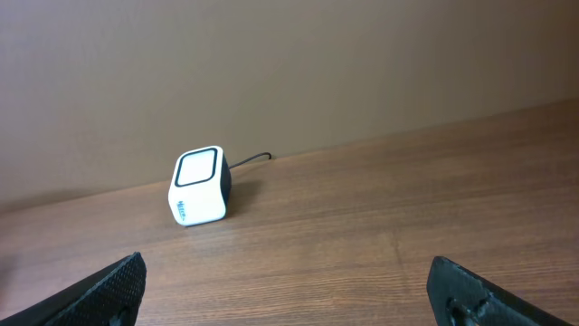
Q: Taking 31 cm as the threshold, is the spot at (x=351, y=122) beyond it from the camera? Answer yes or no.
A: Yes.
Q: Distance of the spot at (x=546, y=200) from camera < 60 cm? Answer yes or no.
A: Yes.
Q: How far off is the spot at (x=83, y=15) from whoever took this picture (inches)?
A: 21.5 in.
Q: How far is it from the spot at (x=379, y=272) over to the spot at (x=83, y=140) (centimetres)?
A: 68.5 cm.
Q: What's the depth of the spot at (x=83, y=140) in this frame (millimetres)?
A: 665 mm.
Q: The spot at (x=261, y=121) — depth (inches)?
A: 24.3 in.
